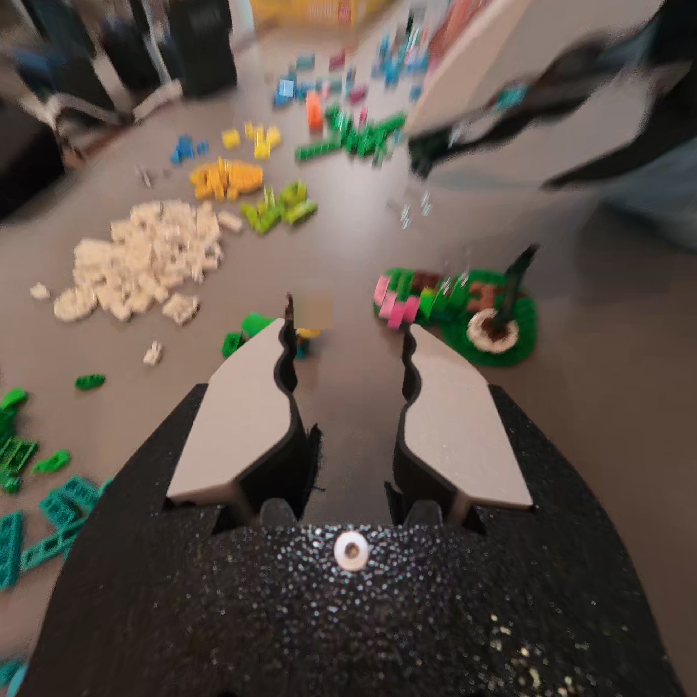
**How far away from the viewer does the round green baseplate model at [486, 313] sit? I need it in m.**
0.186 m.

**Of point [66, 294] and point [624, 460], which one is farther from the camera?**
Point [66, 294].

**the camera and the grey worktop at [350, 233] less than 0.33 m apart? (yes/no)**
Yes.

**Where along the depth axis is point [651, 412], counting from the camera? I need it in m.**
0.173 m.

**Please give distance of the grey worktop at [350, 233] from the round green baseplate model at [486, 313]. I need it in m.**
0.131 m.

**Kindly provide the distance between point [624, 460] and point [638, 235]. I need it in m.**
0.194 m.

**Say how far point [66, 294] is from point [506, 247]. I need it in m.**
0.343 m.

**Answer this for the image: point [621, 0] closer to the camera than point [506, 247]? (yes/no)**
Yes.

